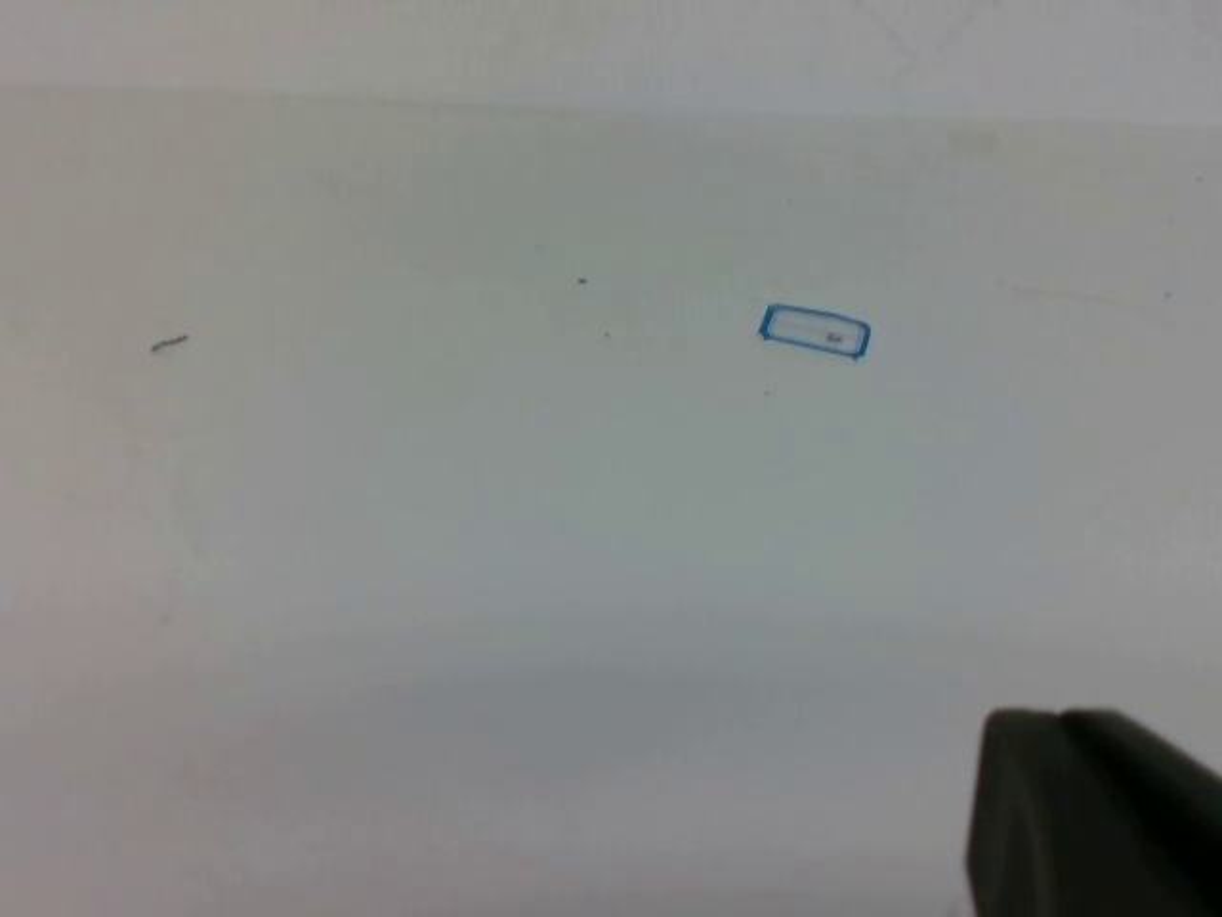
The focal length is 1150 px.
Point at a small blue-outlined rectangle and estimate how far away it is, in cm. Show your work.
Pixel: (818, 335)
Opposite edges: (763, 317), (867, 342)
Size in pixels = sqrt((867 - 763)^2 + (342 - 317)^2) = 107 px
Physical size ≈ 4.0 cm
Depth = focal length * physical size / size in pixels = 1150 * 4.0 / 107 = 43.0 cm
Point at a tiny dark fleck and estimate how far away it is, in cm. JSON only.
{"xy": [165, 344], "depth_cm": 40.2}
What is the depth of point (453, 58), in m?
0.568
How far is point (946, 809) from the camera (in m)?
0.277
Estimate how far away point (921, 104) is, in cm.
59.2
